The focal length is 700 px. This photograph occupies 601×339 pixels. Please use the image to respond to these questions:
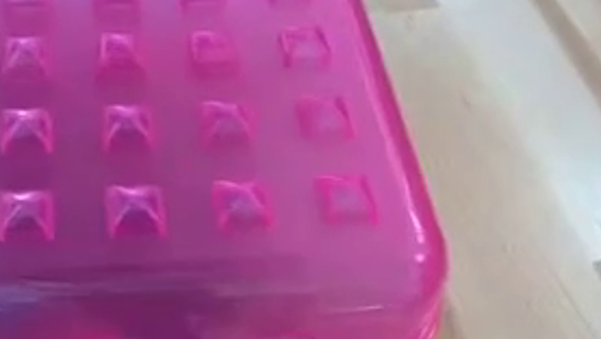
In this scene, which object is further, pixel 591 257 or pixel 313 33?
pixel 591 257

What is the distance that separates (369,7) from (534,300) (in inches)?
4.39

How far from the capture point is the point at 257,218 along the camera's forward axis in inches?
4.33

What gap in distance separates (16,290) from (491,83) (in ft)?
0.587

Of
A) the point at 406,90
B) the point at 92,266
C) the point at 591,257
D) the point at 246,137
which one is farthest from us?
the point at 406,90

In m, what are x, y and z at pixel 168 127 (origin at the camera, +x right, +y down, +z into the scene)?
(-0.022, -0.007, 0.117)

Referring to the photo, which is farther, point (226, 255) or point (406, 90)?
point (406, 90)

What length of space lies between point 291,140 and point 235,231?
2.1cm

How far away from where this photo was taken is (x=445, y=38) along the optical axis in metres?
0.247

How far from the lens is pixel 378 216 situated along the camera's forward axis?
0.116 metres

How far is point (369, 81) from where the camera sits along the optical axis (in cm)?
13.4

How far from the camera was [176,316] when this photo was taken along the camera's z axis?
103 mm

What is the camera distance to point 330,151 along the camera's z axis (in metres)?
0.122

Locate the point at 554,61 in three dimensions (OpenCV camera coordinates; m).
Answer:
(0.080, -0.034, 0.250)

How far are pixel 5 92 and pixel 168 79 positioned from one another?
2.8cm

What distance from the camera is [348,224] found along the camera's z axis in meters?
0.113

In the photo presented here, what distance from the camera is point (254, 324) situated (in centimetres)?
10.7

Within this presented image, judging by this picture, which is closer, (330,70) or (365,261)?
(365,261)

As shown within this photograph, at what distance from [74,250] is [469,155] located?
0.143 meters

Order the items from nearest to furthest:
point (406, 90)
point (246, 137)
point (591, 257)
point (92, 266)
point (92, 266) < point (246, 137) < point (591, 257) < point (406, 90)

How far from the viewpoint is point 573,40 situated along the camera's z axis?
0.258 meters

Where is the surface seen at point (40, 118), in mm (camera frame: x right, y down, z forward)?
(-43, -9, 113)
